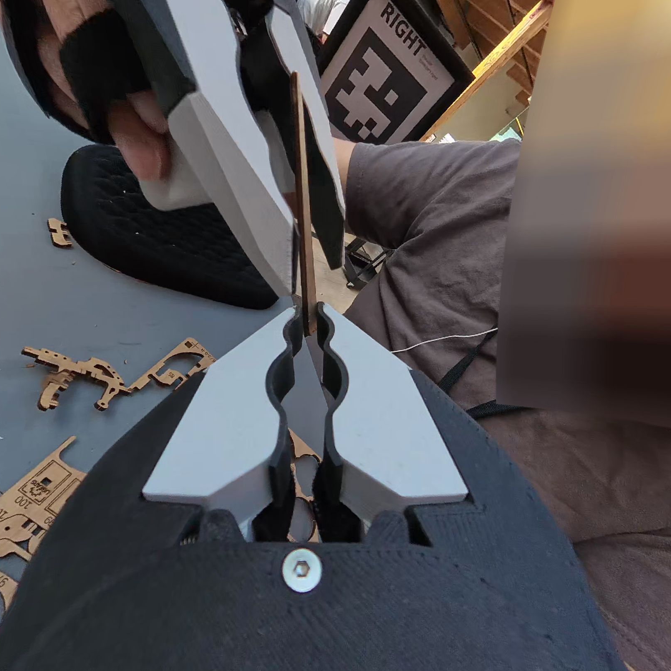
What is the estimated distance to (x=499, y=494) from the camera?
0.07 meters

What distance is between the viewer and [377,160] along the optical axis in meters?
0.39

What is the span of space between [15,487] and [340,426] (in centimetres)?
14.2

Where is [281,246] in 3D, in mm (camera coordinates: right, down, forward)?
(-19, -31, 113)

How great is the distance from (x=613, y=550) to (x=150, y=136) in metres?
0.36

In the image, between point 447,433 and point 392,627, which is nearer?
point 392,627

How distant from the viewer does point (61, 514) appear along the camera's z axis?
0.06m

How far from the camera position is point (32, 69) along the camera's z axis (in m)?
0.12

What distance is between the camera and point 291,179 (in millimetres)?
148

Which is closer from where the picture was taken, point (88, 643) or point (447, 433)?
point (88, 643)

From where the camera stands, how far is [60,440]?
0.476 feet

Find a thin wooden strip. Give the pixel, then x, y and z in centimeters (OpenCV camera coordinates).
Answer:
[300,181], at (-1.4, -5.9, 12.8)

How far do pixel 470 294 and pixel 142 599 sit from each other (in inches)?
13.42

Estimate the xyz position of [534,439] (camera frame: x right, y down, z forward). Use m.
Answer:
(0.159, 0.083, 0.280)

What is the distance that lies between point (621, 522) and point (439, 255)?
258mm

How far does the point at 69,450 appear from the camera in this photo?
0.478ft

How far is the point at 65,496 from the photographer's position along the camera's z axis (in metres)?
0.13

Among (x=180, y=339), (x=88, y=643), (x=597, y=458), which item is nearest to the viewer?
(x=88, y=643)
